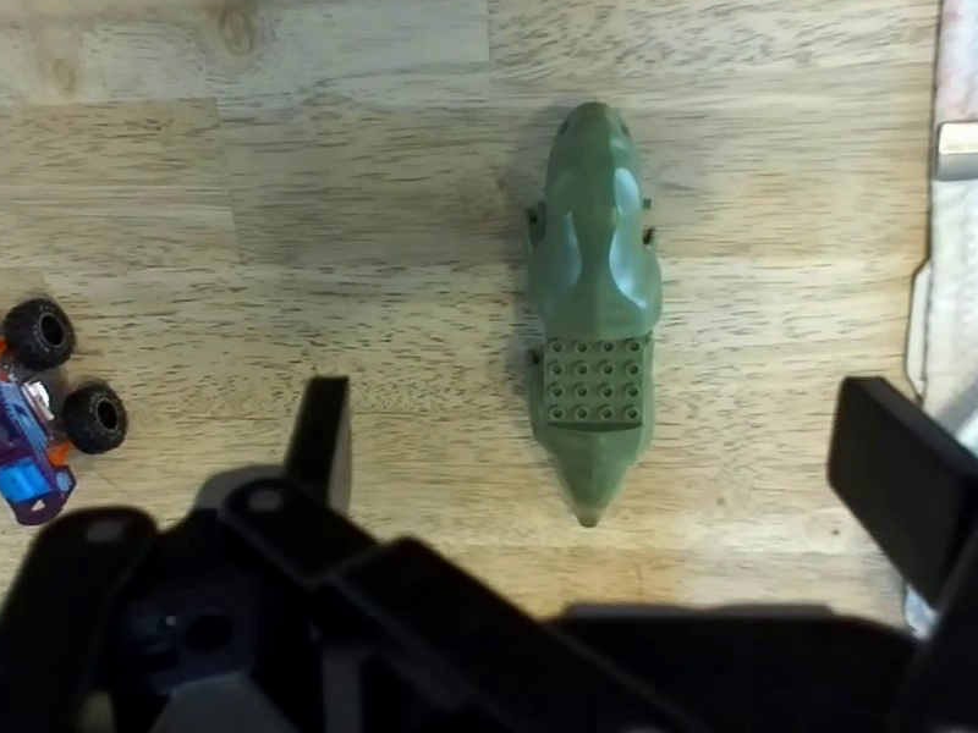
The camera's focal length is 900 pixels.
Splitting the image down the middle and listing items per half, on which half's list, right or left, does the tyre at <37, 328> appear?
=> left
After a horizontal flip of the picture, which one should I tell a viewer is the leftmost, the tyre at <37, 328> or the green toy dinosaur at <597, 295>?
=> the green toy dinosaur
